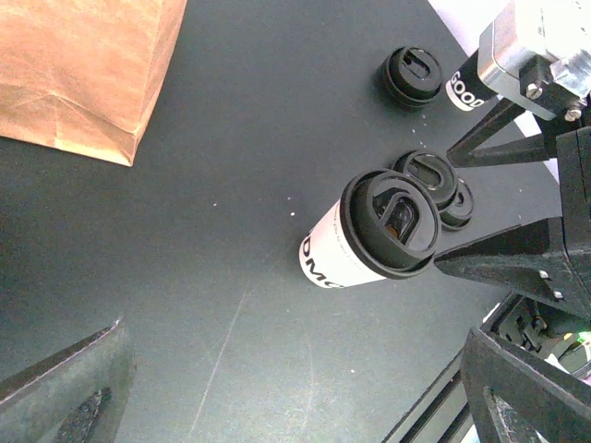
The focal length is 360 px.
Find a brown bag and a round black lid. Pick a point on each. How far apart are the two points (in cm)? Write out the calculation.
Brown bag: at (85, 64), depth ≈ 22.1 cm
Round black lid: at (397, 225), depth ≈ 26.9 cm
Offset across the image ≈ 22.8 cm
Depth offset = 26.9 - 22.1 = 4.8 cm
Straight-line distance = √(offset across the image² + depth offset²) = √(22.8² + 4.8²) = 23.3 cm
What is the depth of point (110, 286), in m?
0.282
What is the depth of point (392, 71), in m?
0.489
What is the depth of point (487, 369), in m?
0.083
